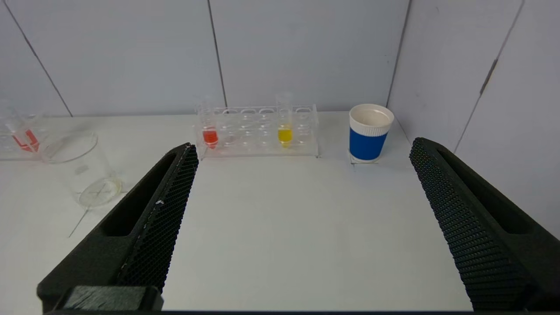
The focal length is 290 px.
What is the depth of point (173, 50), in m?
0.615
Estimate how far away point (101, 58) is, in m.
0.625
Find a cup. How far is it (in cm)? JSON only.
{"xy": [372, 117], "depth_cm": 51.7}
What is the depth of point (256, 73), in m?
0.649
